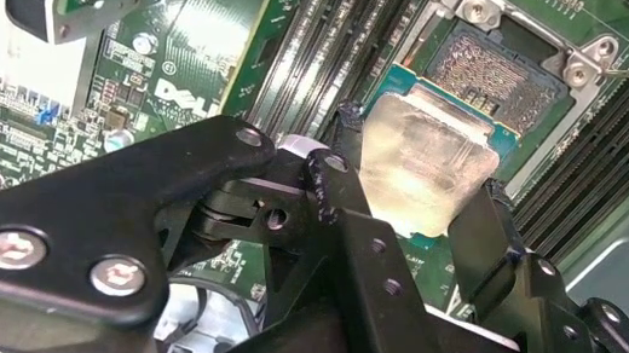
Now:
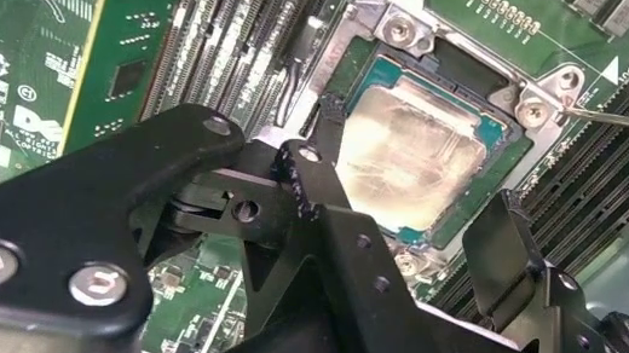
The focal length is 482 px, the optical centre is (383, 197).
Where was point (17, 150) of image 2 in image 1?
[154, 116]
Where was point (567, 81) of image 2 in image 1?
[604, 49]
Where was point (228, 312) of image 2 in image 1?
hidden
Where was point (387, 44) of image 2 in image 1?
[465, 20]
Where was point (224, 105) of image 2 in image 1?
[329, 74]
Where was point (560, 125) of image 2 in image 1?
[598, 84]
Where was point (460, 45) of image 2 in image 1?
[521, 21]
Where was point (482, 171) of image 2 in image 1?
[534, 125]
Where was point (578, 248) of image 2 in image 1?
[611, 191]
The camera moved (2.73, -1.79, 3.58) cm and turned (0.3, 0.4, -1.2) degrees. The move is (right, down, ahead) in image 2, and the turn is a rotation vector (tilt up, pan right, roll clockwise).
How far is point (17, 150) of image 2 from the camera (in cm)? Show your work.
Same point in image 1: (154, 116)
Lens distortion: small
With the camera's turn undone = (154, 116) rotated by (-0.3, -0.4, 1.2) degrees = (152, 114)
Shift in x = 152 − 17 = 135 px
Pixels from centre = 152 − 383 = -231 px
Depth = (focal length × move right − pixels from centre × move ahead) / shift = (482 × 2.73 − (-231) × 3.58) / 135 = (1315.86 − (-826.98)) / 135 = 2142.84 / 135 = 15.9 cm
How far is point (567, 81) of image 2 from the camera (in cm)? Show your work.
Same point in image 1: (604, 49)
Lens distortion: small
With the camera's turn undone = (604, 49) rotated by (-0.3, -0.4, 1.2) degrees = (603, 57)
Shift in x = 603 − 567 = 36 px
Pixels from centre = 603 − 383 = 220 px
Depth = (focal length × move right − pixels from centre × move ahead) / shift = (482 × 2.73 − 220 × 3.58) / 36 = (1315.86 − 787.6) / 36 = 528.26 / 36 = 14.7 cm
